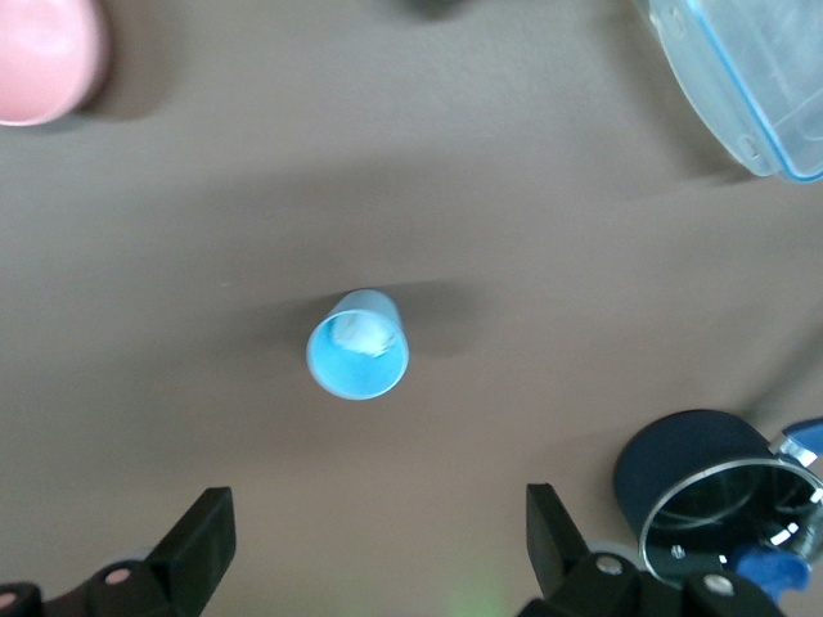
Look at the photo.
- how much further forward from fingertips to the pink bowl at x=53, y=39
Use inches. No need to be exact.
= 10
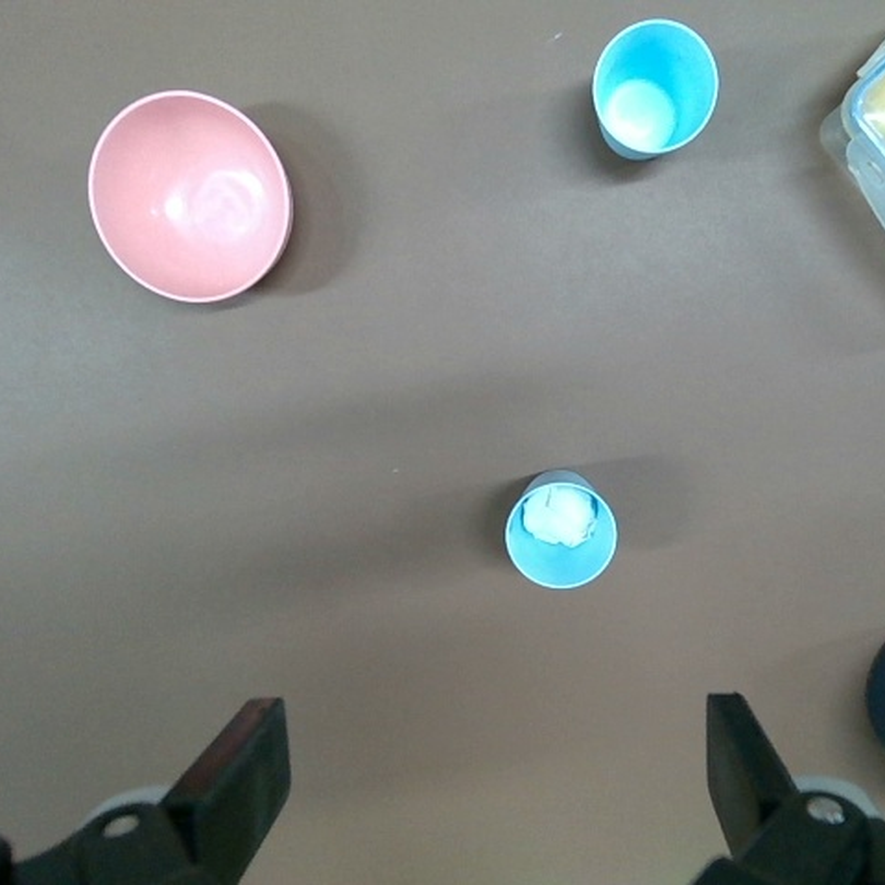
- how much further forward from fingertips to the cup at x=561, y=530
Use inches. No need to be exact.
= 16
